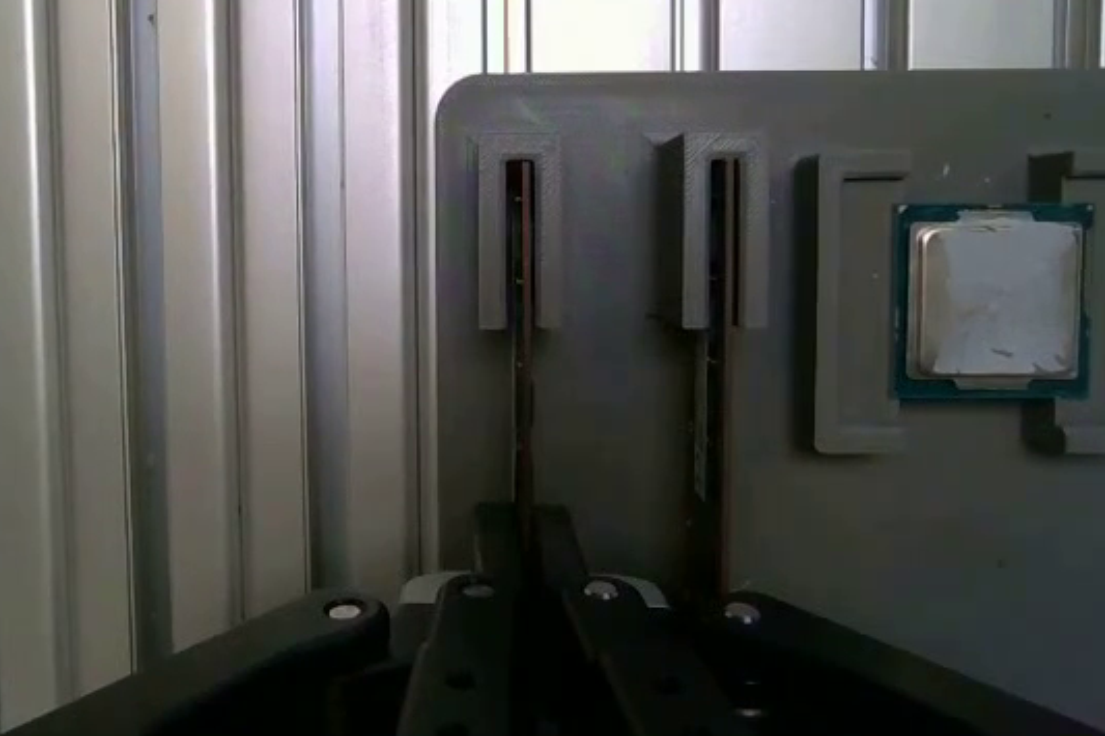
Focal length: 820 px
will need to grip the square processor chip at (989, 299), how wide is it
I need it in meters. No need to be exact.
0.03 m
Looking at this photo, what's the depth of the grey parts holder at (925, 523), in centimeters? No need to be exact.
17 cm
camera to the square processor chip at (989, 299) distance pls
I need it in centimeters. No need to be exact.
15 cm
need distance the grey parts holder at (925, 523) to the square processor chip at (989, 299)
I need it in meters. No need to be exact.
0.05 m
